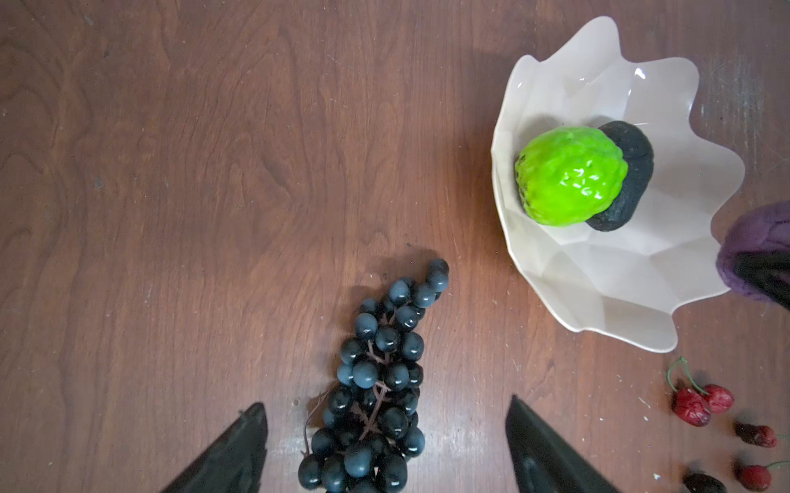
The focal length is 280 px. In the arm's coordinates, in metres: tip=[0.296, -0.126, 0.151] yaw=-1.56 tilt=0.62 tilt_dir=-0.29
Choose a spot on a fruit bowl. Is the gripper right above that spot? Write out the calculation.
Fruit bowl: at (613, 281)
Going straight down, the gripper lands at: (354, 350)
Offset right in the image ≈ 0.231 m
Offset up in the image ≈ 0.047 m
Image right, in the arm's axes = (cos(yaw), sin(yaw)) = (cos(-1.56), sin(-1.56)) = (0.011, -1.000)
Image up, in the arm's axes = (-sin(yaw), cos(yaw)) = (1.000, 0.011)
Move = offset right · image right + offset up · image up = 0.231 · (0.011, -1.000) + 0.047 · (1.000, 0.011) = (0.050, -0.230) m
Target = tip + move = (0.296, -0.126) + (0.050, -0.230) = (0.346, -0.356) m
Distance to move = √(0.050² + (-0.230)²) = 0.235 m
Lined up (within 0.02 m)? 0.235 ≥ 0.02, so no
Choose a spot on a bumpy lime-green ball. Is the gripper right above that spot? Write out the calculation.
Bumpy lime-green ball: at (572, 168)
Going straight down, the gripper lands at: (354, 350)
Offset right in the image ≈ 0.166 m
Offset up in the image ≈ 0.128 m
Image right, in the arm's axes = (cos(yaw), sin(yaw)) = (cos(-1.56), sin(-1.56)) = (0.011, -1.000)
Image up, in the arm's axes = (-sin(yaw), cos(yaw)) = (1.000, 0.011)
Move = offset right · image right + offset up · image up = 0.166 · (0.011, -1.000) + 0.128 · (1.000, 0.011) = (0.130, -0.165) m
Target = tip + move = (0.296, -0.126) + (0.130, -0.165) = (0.426, -0.291) m
Distance to move = √(0.130² + (-0.165)²) = 0.210 m
Lined up (within 0.02 m)? 0.210 ≥ 0.02, so no
